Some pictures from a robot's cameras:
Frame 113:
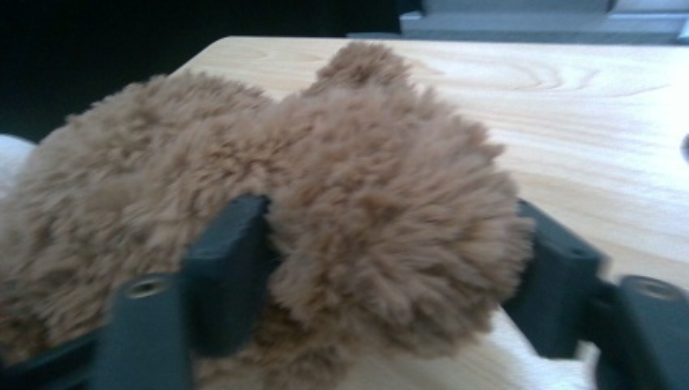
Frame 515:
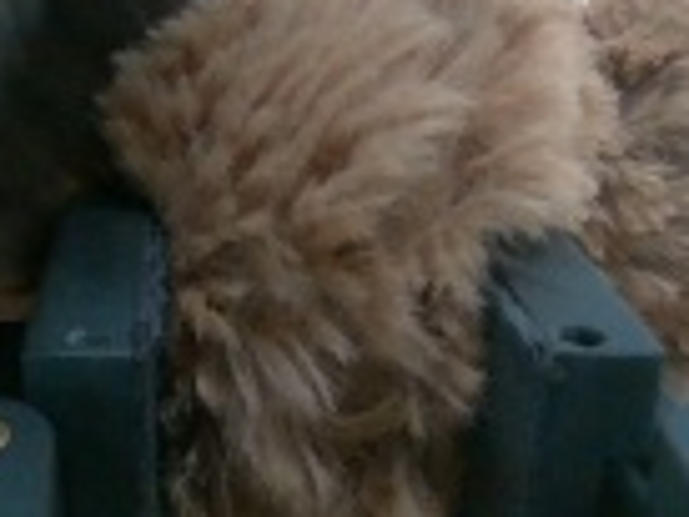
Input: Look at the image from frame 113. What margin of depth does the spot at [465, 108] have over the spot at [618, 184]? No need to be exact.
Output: Looks like 7 cm.
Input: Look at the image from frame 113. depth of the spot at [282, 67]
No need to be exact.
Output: Roughly 38 cm.
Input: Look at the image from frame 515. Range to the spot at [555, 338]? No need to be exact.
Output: 8 cm or so.
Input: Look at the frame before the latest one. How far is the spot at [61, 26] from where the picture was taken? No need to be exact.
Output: About 73 cm.
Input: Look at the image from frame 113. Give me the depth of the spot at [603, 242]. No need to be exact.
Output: Maybe 15 cm.
